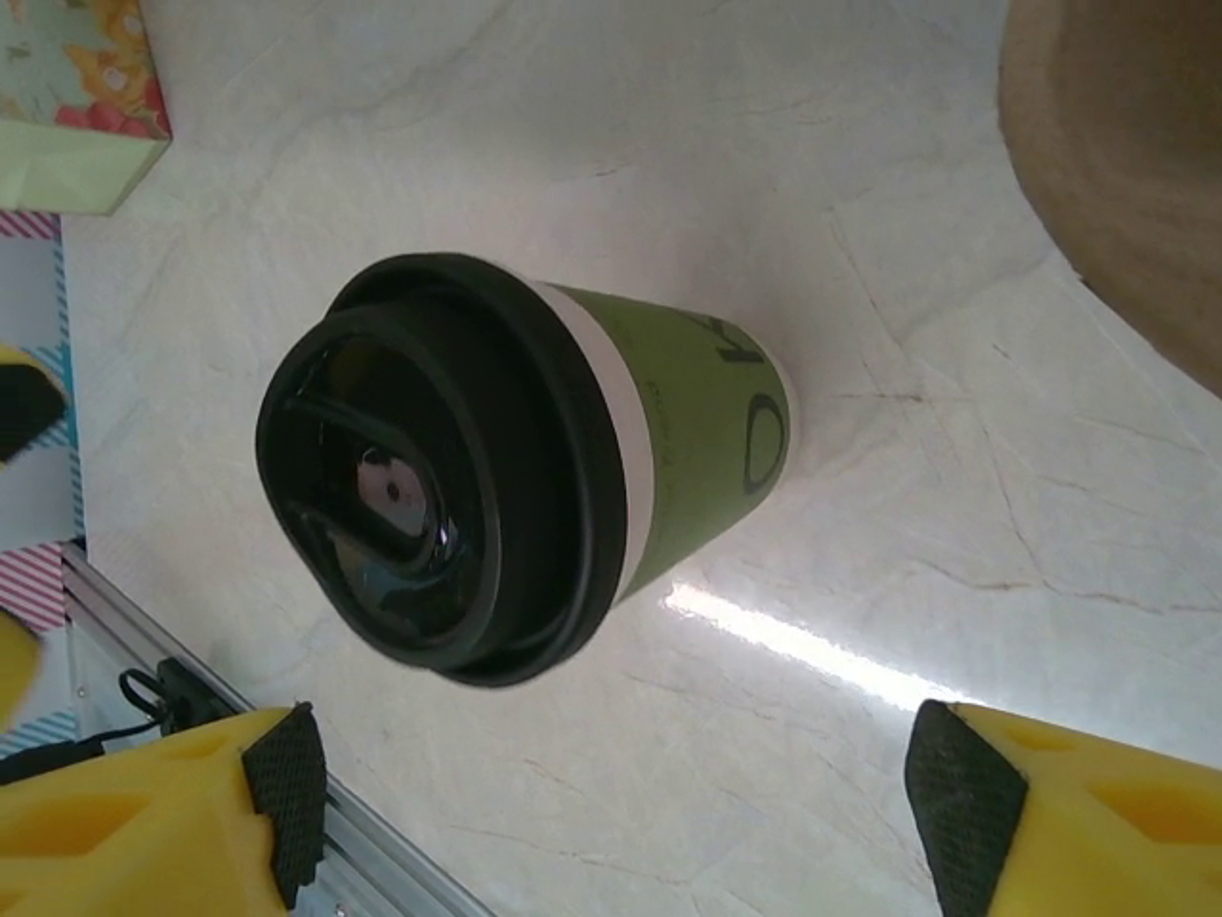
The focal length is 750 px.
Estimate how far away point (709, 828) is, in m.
0.267
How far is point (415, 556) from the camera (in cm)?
14.4
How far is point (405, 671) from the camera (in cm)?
36.8
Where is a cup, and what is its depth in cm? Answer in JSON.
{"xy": [499, 495], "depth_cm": 12.3}
